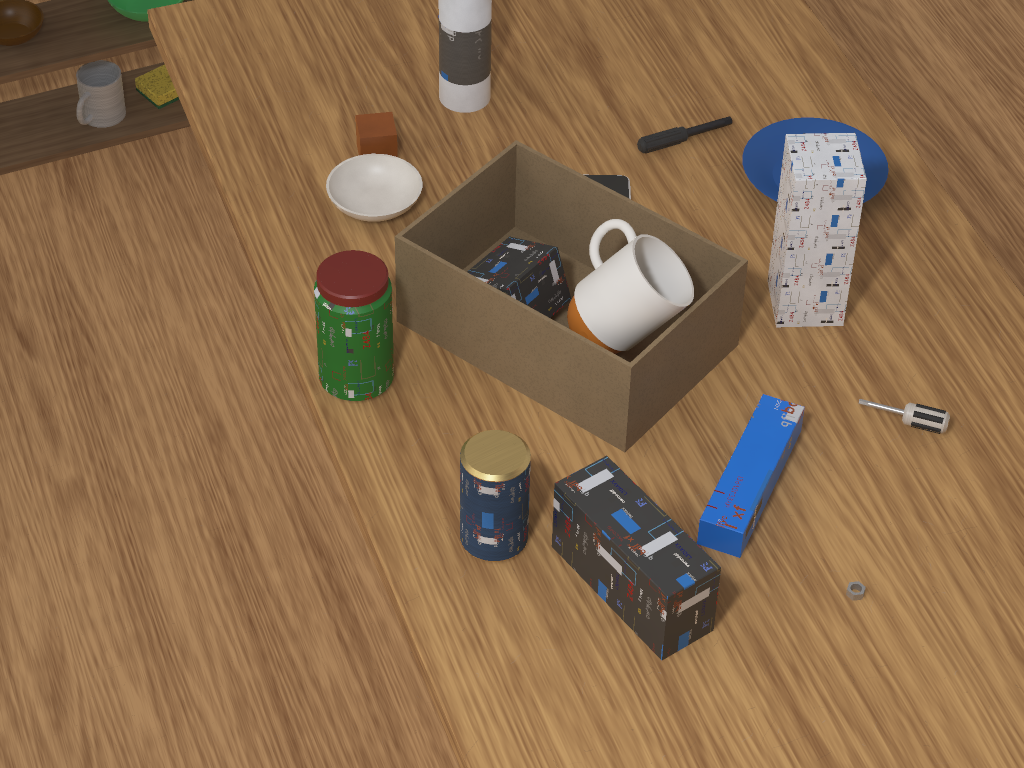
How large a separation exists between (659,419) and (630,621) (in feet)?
0.902

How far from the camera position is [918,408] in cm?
243.3

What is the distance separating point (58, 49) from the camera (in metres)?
3.911

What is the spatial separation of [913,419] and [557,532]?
1.310 feet

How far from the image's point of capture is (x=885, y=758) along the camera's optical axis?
2156mm

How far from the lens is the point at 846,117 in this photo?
2798 mm

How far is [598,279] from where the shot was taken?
2.382 m

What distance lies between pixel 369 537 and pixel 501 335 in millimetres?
256

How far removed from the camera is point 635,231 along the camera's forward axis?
2.522 metres

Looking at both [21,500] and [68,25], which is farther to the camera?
[68,25]

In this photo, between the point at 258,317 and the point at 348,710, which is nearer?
the point at 348,710

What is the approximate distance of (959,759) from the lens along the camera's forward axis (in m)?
2.157

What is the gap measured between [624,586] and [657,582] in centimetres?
6.0

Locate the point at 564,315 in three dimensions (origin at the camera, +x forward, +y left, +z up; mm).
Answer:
(2550, -56, 73)

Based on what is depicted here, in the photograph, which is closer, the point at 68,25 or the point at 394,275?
the point at 394,275

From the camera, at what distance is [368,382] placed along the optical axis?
7.993ft

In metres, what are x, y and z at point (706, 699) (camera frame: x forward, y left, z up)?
(2.199, -0.178, -0.288)
